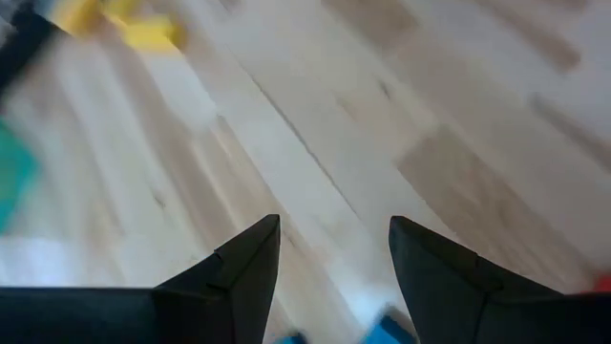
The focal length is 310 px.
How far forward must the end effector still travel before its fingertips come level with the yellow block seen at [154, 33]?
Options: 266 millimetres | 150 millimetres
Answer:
266 millimetres
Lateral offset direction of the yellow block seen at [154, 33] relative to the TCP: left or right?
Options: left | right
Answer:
left
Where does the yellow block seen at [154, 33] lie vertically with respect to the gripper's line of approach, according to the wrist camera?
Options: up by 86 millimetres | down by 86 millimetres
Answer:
up by 86 millimetres
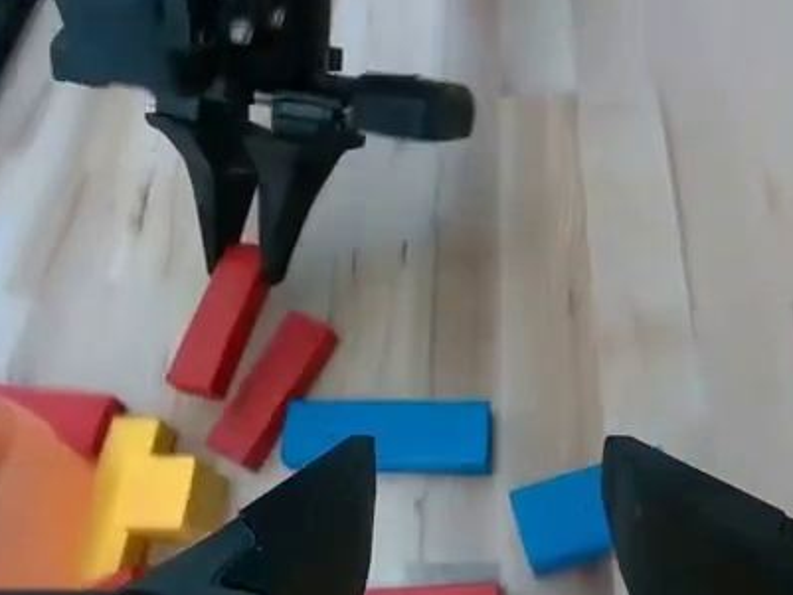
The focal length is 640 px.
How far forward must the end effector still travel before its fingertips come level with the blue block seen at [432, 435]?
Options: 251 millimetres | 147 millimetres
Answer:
147 millimetres
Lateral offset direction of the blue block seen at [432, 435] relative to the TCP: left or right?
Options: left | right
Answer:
left
